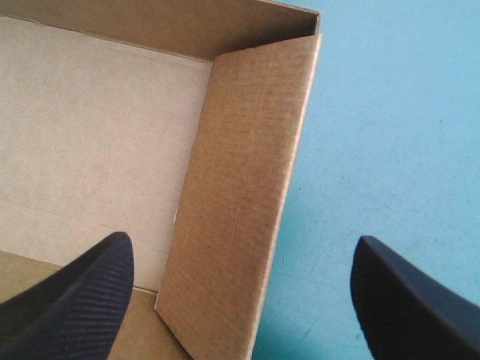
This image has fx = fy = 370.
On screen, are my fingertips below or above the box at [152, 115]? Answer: Below
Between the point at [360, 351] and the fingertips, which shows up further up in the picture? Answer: The fingertips
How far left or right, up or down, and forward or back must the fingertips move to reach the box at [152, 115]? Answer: Left by 6.8 cm, up by 0.6 cm and forward by 17.7 cm
